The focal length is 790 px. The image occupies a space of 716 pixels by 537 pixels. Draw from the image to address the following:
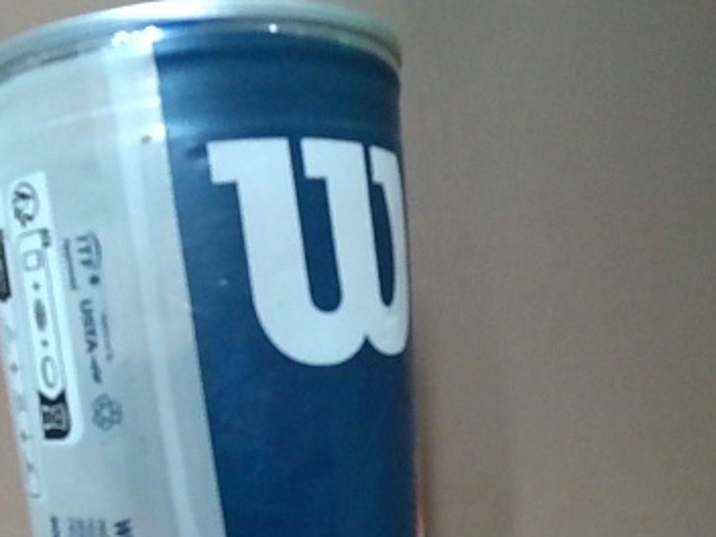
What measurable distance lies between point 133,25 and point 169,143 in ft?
0.05

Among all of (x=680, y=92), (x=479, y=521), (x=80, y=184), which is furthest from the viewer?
(x=680, y=92)

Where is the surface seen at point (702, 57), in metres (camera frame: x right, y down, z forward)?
(0.115, -0.070, 0.283)

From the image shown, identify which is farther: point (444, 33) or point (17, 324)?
point (444, 33)

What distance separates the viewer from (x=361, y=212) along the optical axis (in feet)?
0.37

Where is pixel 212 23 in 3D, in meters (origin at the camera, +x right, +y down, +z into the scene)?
(-0.019, -0.031, 0.103)

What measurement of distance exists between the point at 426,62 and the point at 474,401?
0.12 meters

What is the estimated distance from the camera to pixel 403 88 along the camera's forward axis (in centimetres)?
28.2

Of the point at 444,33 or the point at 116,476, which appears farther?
the point at 444,33

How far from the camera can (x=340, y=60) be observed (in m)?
0.11

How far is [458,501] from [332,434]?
0.17 m

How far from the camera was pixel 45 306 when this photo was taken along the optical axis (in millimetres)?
105

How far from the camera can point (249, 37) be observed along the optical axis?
0.10 meters

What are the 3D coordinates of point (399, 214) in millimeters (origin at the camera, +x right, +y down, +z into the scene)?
(6, -8, 122)

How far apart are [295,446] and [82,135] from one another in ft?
0.16

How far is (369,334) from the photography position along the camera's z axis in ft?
0.37

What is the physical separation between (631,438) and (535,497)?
0.04 m

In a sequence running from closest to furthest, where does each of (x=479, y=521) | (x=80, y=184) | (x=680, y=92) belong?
(x=80, y=184) → (x=479, y=521) → (x=680, y=92)

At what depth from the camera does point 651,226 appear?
0.28 m

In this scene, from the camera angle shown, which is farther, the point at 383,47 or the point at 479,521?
the point at 479,521

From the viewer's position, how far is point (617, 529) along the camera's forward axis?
0.26m

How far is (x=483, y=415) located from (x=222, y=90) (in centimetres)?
18.8

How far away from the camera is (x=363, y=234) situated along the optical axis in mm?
112
